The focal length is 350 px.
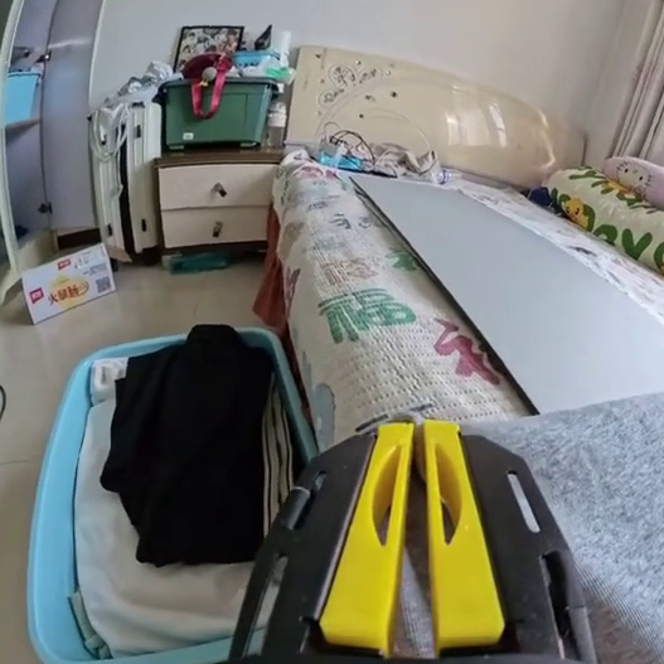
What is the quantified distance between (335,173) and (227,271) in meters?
1.119

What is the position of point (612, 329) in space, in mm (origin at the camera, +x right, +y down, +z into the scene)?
(629, -39, 645)

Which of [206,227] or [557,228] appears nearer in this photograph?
[557,228]

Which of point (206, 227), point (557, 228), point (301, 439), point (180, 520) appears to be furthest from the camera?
point (206, 227)

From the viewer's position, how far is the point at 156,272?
2.761m

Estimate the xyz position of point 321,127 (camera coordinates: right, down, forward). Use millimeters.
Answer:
(-171, -1886, 3098)

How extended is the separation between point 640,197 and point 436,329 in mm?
2990

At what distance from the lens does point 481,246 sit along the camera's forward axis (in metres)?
1.032

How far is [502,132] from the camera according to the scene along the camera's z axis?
332.6 centimetres

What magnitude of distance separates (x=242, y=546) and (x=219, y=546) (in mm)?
49

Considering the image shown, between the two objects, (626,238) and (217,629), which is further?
(626,238)

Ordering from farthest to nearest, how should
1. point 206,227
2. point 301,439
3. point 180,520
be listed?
point 206,227 > point 301,439 > point 180,520

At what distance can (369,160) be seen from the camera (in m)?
2.577

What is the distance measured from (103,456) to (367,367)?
0.763 metres

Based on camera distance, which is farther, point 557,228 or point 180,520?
point 557,228

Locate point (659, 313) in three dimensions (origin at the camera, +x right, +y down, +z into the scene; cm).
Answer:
(114.9, -14.3, 92.4)

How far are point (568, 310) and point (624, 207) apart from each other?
2395mm

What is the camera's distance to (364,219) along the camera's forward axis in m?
1.245

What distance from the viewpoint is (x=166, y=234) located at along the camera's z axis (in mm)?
2610

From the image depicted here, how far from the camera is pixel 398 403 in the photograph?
44.1cm

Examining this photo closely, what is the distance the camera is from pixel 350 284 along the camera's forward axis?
2.487 ft

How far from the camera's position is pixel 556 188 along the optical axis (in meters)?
2.763

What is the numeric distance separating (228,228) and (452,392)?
2.572m
